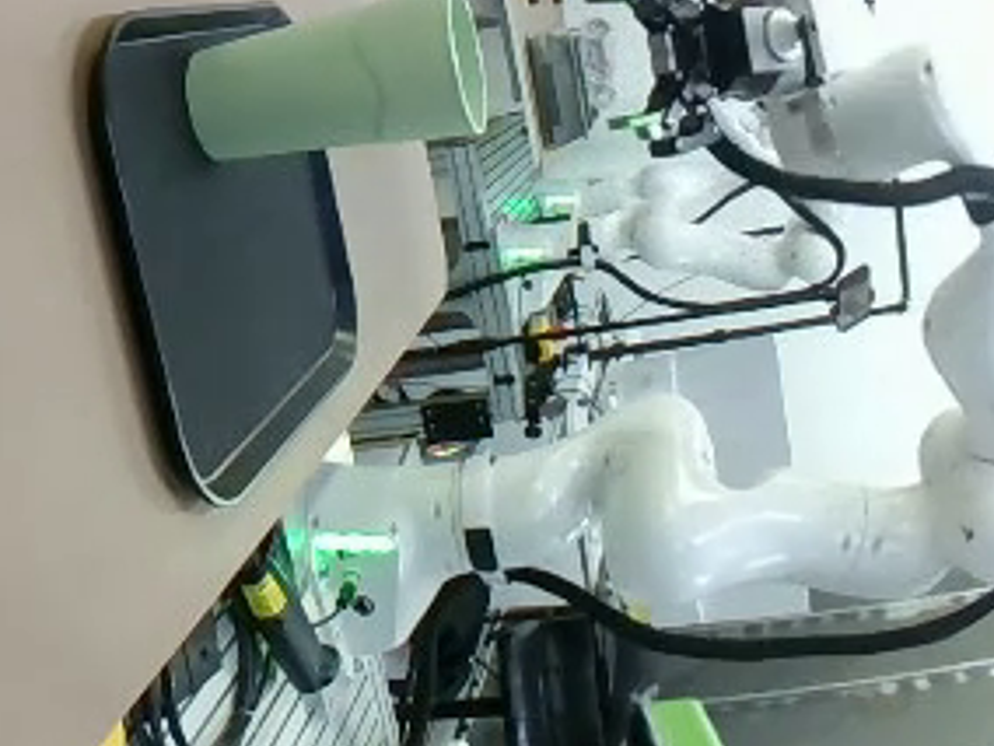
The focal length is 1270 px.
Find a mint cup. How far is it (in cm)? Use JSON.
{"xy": [390, 71], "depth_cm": 65.4}
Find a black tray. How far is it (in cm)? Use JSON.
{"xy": [225, 246], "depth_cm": 72.5}
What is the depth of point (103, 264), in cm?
59.1
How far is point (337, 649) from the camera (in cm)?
114.5
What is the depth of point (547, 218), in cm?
281.0
